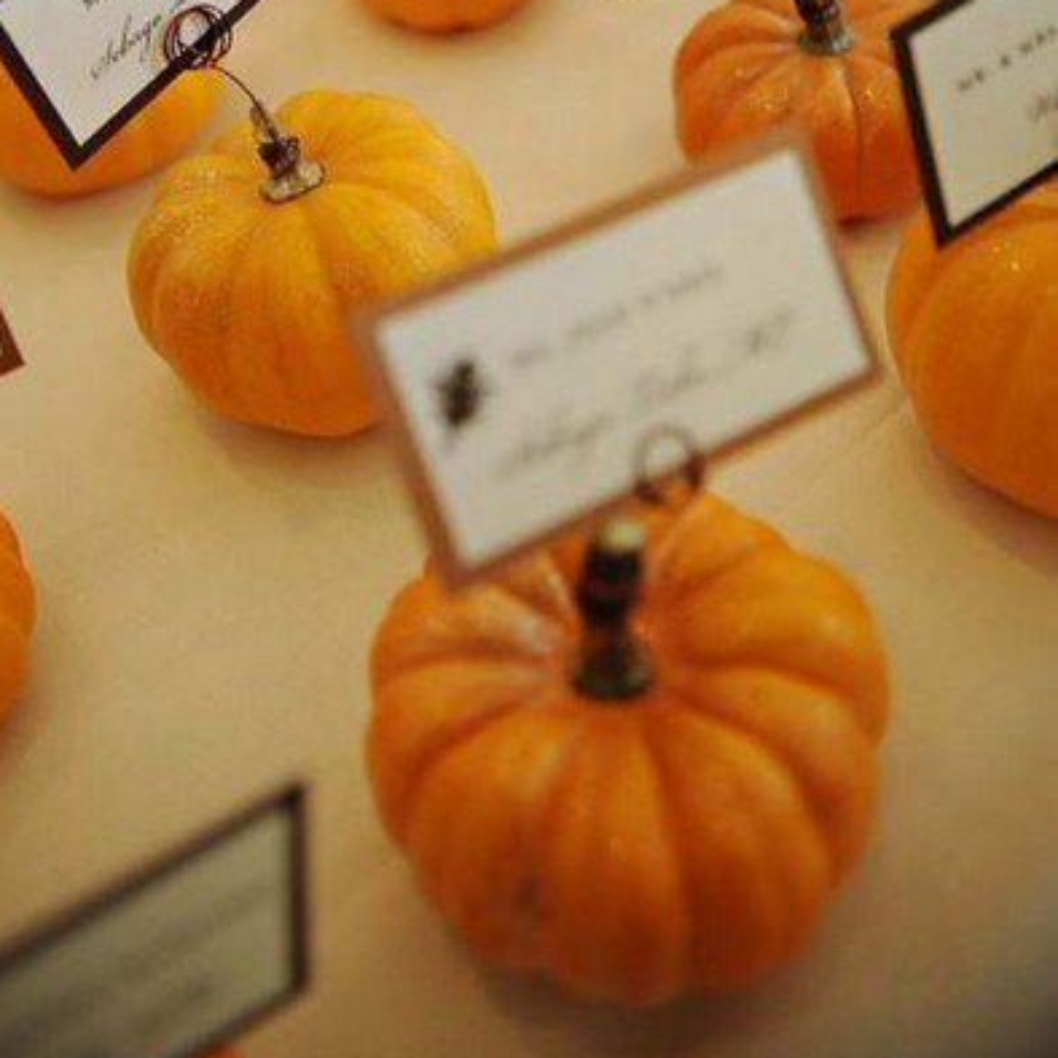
The white place card at (x=613, y=350) — depth (centimeters)? Leave out the unit. Answer: 36
distance from camera to the orange pumpkin with ribbed skin at (x=632, y=769) (centimeters)? Leave out the unit. Answer: 36
Let me check the distance from the white place card at (x=613, y=350) to the pumpkin stem at (x=613, y=616). Measure in centimeters. Leave out the unit. Answer: 4
What's the range from the camera to the spot at (x=186, y=645) (centimeters)? Leave out the unit. Answer: 44
Given the pumpkin stem at (x=613, y=616) and the spot at (x=12, y=761), return the one farther from the camera. Answer: spot at (x=12, y=761)
